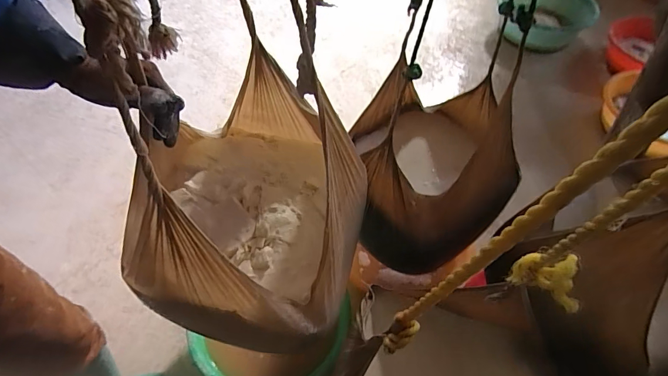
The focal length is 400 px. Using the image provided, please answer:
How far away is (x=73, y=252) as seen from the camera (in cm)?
120.9

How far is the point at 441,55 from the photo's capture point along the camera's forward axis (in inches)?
74.72

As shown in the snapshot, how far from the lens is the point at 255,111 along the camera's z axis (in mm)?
621

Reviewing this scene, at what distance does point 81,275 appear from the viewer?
45.44 inches

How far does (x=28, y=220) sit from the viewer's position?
131.4cm

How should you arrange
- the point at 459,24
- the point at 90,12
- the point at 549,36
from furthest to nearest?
the point at 459,24
the point at 549,36
the point at 90,12

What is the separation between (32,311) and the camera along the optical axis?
55.1cm

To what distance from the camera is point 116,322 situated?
108.4 centimetres

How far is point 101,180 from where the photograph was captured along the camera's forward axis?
4.556 feet

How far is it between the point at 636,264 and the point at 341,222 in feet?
1.25

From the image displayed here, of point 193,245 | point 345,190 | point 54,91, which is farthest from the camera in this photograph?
point 54,91

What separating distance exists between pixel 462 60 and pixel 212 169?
1605 mm

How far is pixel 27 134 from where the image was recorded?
164.7cm

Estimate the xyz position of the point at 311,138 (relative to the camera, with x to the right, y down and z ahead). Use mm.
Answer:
(-37, -81, 649)

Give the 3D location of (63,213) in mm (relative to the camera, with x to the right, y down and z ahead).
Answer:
(-908, 86, 1328)

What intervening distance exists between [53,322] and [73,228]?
82.3 cm

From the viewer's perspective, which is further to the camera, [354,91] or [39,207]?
[354,91]

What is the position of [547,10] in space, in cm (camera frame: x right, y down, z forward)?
(105.6, -87.6, 195.5)

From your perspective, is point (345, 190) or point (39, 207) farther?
point (39, 207)

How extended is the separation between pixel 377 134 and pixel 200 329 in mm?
548

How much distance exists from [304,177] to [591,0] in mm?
2028

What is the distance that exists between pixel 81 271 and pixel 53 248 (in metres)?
0.15

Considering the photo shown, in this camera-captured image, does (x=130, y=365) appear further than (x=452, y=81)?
No
